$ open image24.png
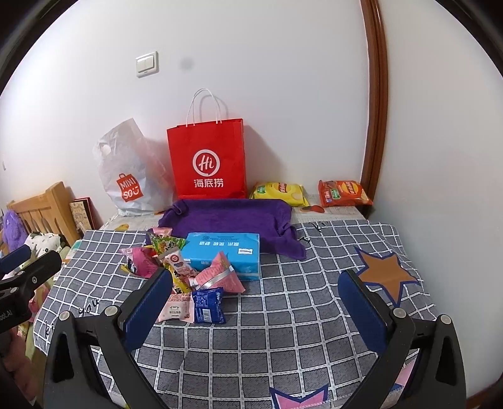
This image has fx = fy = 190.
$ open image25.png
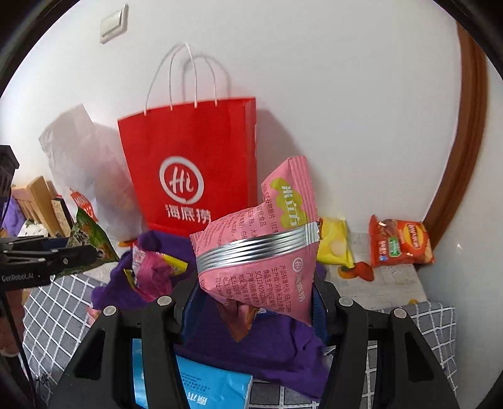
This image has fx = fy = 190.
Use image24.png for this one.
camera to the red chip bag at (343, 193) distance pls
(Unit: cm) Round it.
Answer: ~63 cm
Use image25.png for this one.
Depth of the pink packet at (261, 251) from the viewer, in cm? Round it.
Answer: ~8 cm
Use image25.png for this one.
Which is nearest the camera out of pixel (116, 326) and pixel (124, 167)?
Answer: Pixel (116, 326)
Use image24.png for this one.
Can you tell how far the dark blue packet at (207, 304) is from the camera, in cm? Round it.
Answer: ~27 cm
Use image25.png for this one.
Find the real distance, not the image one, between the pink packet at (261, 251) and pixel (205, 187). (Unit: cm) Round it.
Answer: ~23 cm
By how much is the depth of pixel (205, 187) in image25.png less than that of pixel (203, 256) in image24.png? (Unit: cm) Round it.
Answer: 5 cm
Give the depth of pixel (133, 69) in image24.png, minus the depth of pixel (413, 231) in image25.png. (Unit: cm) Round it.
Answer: 14 cm
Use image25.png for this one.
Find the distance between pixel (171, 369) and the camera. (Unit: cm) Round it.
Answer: ~4 cm
